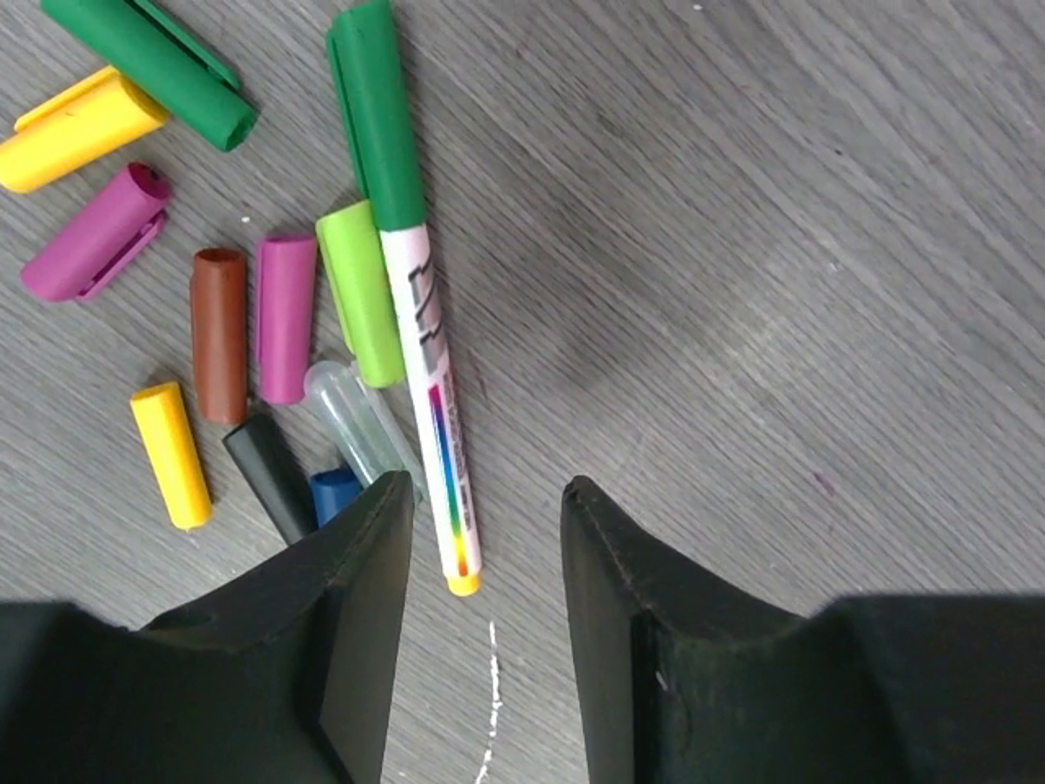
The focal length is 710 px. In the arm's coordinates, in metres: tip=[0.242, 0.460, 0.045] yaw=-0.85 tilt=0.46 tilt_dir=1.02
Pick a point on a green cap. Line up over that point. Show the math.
Green cap: at (363, 40)
Going straight down, the gripper lands at: (499, 426)
Offset right in the image: about -0.024 m
Offset up in the image: about 0.085 m
Image right, in the arm's axes = (cos(yaw), sin(yaw)) = (cos(-0.85), sin(-0.85)) = (0.660, -0.751)
Image up, in the arm's axes = (-sin(yaw), cos(yaw)) = (0.751, 0.660)
Move = offset right * image right + offset up * image up = -0.024 * (0.660, -0.751) + 0.085 * (0.751, 0.660) = (0.048, 0.074) m
Goal = tip + move = (0.242, 0.460) + (0.048, 0.074) = (0.290, 0.534) m
Length of the move = sqrt(0.048^2 + 0.074^2) = 0.088 m
Lined up before the move (within 0.02 m)? 0.088 >= 0.02, so no
